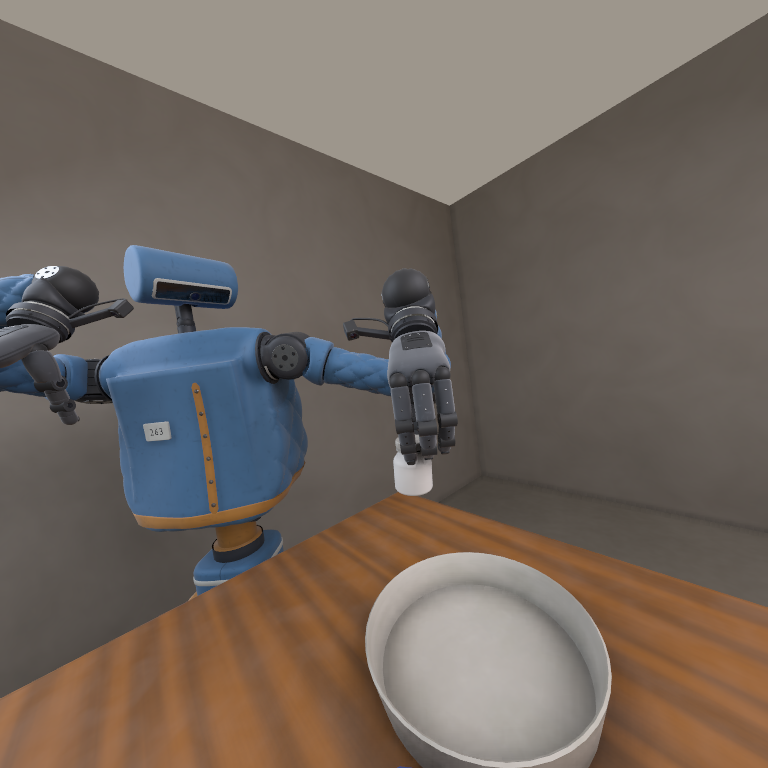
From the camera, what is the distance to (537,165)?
2.106 m

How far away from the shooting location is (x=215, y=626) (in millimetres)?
428

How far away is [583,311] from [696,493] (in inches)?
48.90

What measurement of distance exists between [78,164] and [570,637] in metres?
1.914

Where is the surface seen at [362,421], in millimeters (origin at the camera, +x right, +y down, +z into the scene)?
(-138, 240, 1929)

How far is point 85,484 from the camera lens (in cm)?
109.8

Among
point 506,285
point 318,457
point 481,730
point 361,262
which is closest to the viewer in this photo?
point 481,730

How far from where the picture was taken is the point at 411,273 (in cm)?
40.9

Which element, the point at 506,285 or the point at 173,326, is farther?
the point at 506,285

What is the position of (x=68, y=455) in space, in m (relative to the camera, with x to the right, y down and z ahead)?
(-1.125, 0.255, 1.073)

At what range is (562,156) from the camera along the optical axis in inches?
78.33

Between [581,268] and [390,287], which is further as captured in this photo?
[581,268]

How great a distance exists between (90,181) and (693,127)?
9.183 ft

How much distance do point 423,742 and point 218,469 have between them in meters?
0.598

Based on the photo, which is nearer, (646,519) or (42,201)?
(42,201)

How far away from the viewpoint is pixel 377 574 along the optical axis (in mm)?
490

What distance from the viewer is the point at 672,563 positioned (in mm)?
1438

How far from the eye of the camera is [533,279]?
87.68 inches

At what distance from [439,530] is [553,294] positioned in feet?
6.929

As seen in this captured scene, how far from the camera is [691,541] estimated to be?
156.8 cm

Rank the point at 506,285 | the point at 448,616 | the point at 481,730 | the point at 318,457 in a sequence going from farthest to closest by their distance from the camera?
the point at 506,285, the point at 318,457, the point at 448,616, the point at 481,730

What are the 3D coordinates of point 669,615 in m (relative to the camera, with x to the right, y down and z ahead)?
(0.335, 0.271, 0.353)

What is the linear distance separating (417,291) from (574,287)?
2.123 m
